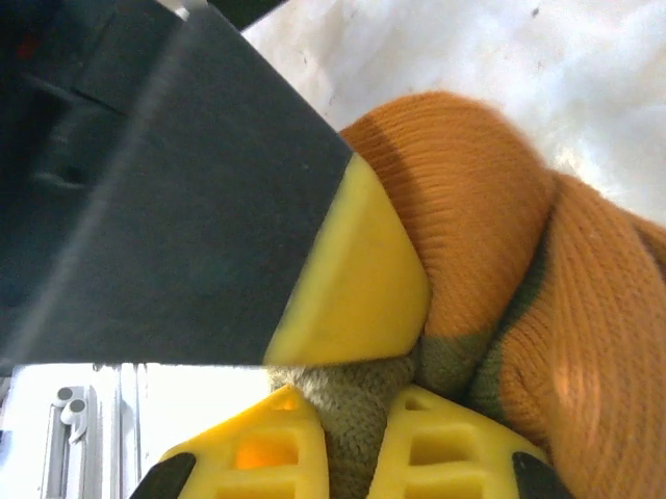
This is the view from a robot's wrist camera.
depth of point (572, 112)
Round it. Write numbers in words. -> Nine centimetres.
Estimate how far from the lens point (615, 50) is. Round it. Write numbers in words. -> Nine centimetres.
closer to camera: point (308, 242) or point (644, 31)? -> Point (308, 242).
